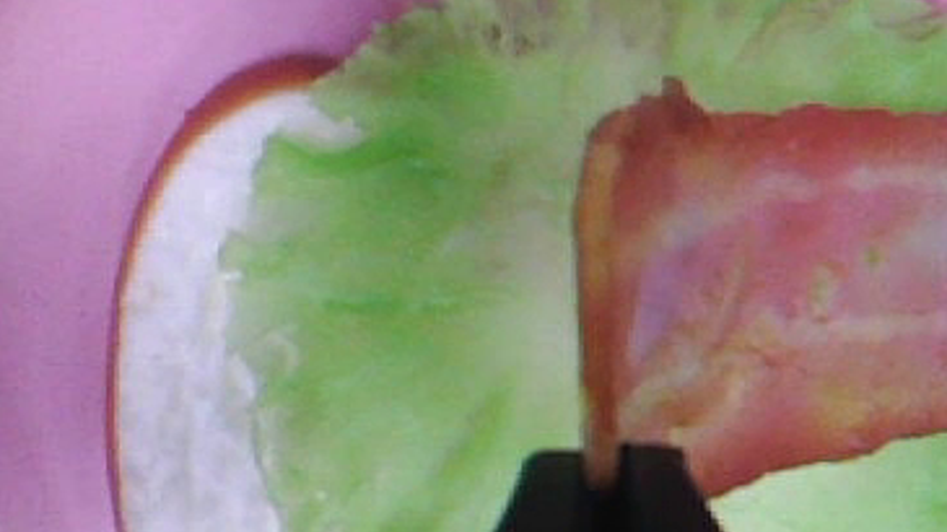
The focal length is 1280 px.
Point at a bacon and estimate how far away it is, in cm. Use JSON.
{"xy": [815, 281], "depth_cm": 16.6}
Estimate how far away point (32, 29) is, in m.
0.163
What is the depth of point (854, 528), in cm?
18.1
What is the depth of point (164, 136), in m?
0.177
